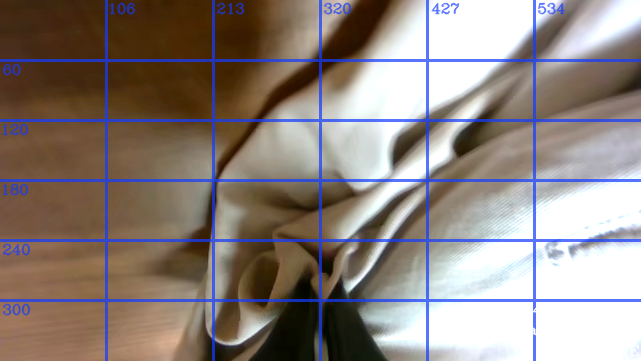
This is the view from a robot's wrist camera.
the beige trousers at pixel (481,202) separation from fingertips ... 57 mm.
